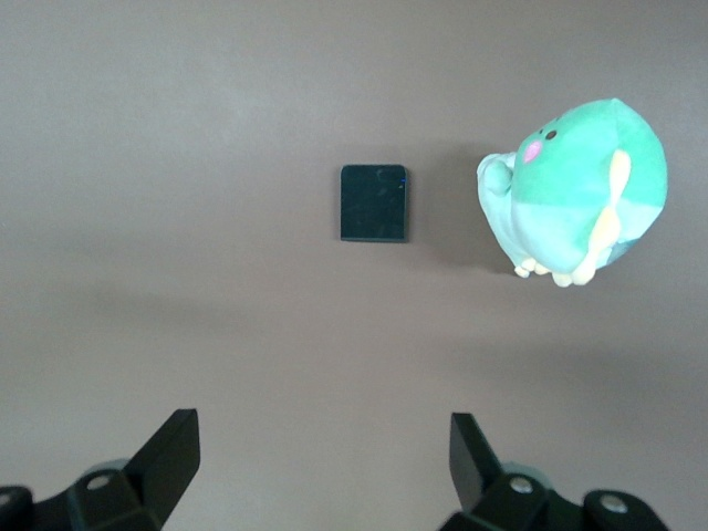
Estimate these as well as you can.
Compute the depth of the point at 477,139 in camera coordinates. Around 45.4cm.
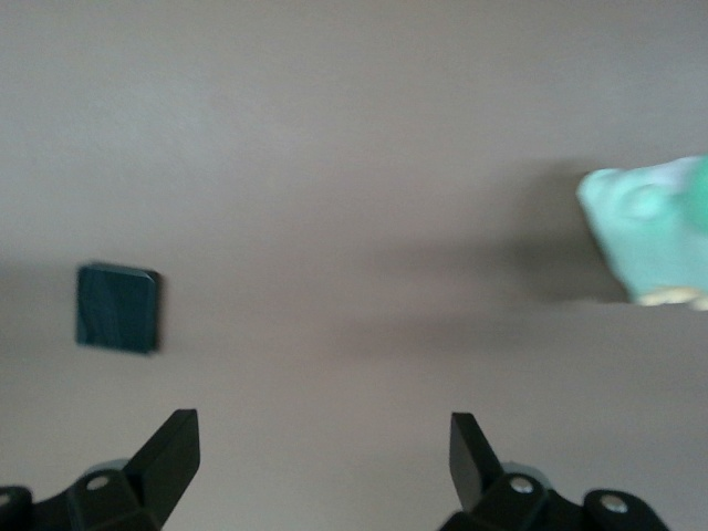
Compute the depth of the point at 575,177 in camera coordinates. Around 39.0cm.
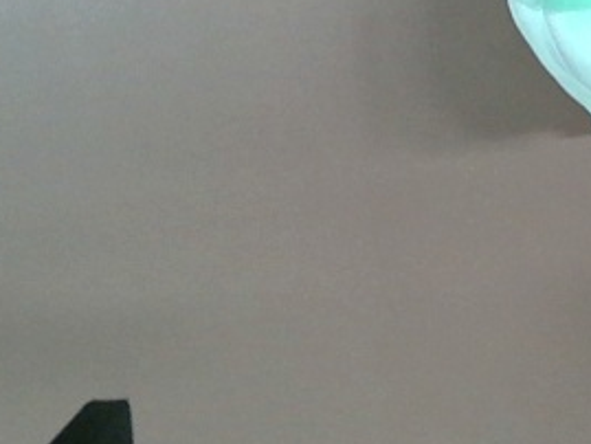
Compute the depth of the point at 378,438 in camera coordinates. Around 62.1cm.
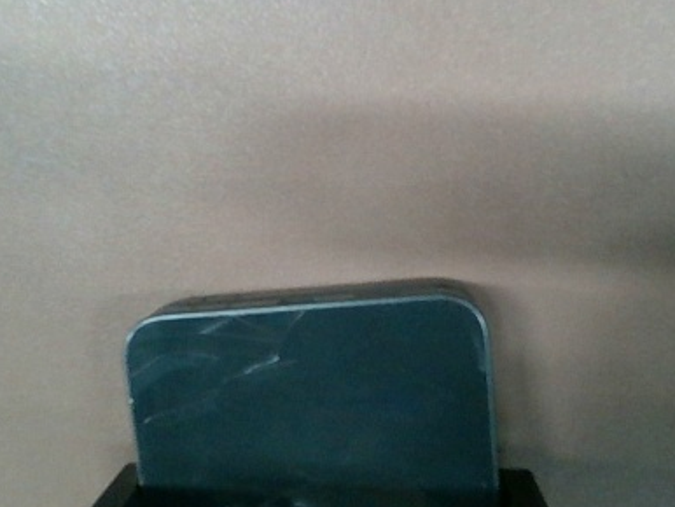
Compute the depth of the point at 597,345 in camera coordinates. Around 14.2cm.
